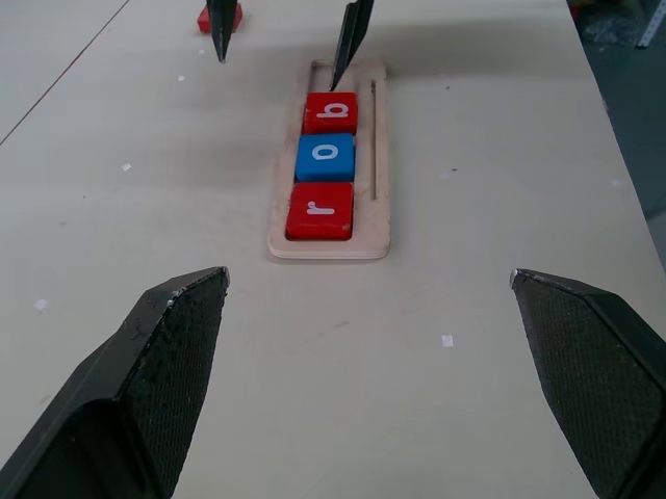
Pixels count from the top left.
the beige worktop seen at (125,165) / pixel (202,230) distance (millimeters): 75
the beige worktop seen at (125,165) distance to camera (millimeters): 236
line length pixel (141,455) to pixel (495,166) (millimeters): 211
